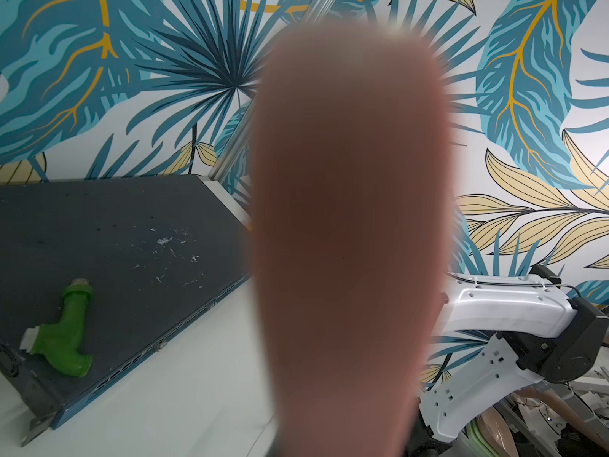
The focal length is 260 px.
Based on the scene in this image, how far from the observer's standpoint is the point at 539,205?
565 mm

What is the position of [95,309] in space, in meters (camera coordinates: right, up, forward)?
(-0.259, -0.095, 0.343)

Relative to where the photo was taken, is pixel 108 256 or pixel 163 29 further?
pixel 163 29

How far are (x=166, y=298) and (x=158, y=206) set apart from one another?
0.20 metres

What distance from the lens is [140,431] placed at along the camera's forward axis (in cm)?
32.3

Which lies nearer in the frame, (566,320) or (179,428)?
(566,320)

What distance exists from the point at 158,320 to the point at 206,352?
0.10 metres

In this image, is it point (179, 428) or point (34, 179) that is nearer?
point (179, 428)

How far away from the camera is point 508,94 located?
1.791 feet

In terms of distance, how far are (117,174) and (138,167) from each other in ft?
0.15

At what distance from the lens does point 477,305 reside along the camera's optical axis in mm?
273

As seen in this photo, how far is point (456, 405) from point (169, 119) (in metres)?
0.76

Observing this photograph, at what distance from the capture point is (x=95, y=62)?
0.41m

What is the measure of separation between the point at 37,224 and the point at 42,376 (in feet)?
0.65

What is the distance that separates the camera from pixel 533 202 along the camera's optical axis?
568mm

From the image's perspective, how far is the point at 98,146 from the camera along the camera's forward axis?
510 millimetres

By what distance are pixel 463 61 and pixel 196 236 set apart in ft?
2.31

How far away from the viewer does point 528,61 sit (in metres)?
0.52

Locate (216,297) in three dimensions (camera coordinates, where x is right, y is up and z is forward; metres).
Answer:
(-0.156, -0.117, 0.476)

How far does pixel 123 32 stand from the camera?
1.356 feet

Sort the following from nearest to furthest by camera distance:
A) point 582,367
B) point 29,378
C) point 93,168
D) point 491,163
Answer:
point 29,378 < point 582,367 < point 93,168 < point 491,163

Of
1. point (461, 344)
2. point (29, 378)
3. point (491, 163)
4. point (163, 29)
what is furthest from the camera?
point (461, 344)

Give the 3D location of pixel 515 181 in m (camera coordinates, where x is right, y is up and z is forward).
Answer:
(0.512, 0.106, 0.574)
